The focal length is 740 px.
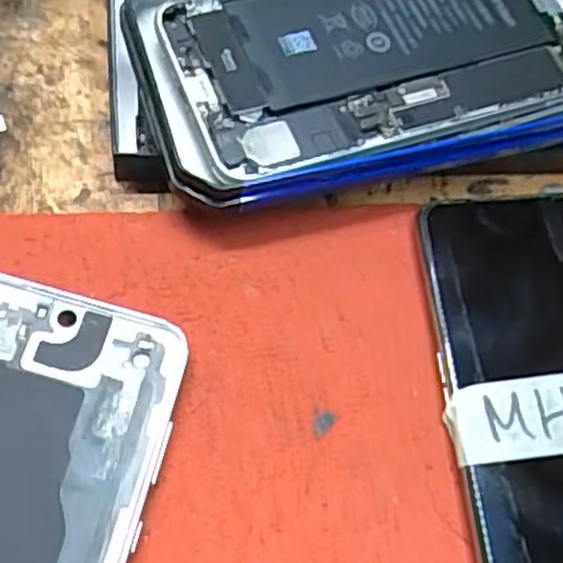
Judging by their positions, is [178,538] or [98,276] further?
[98,276]

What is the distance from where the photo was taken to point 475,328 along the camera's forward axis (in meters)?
0.238

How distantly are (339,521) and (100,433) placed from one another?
7.4cm

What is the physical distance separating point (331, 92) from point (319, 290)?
0.217 ft

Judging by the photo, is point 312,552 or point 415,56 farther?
point 415,56

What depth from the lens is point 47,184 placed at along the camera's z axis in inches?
9.92

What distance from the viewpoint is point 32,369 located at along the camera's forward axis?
0.213 metres

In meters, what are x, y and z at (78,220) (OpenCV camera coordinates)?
(-0.068, -0.020, 0.244)

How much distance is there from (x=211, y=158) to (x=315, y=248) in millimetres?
49

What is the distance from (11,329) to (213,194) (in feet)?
0.244

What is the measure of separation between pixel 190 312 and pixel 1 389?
0.205ft

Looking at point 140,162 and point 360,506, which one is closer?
point 360,506

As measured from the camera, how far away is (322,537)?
0.701 feet

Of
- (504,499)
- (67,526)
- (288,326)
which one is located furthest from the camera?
(288,326)

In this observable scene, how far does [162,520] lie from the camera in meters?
0.208

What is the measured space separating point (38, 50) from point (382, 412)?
18.3cm

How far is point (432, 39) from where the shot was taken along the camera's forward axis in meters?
0.264

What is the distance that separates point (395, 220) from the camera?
26.2cm

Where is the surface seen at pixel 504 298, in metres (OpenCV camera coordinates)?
(0.071, 0.005, 0.244)

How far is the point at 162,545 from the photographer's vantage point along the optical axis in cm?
20.5

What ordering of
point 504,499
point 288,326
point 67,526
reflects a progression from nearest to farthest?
point 67,526
point 504,499
point 288,326

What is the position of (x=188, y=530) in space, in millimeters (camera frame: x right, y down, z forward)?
(-27, 71, 208)

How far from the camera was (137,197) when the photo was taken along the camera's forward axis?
255 millimetres
